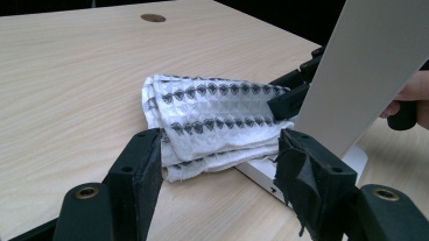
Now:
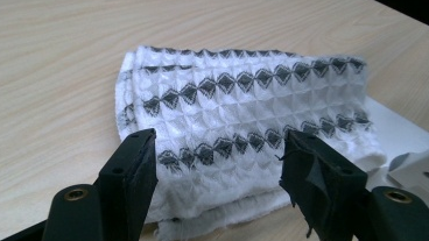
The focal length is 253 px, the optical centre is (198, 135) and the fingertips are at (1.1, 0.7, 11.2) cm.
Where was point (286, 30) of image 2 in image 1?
[236, 66]
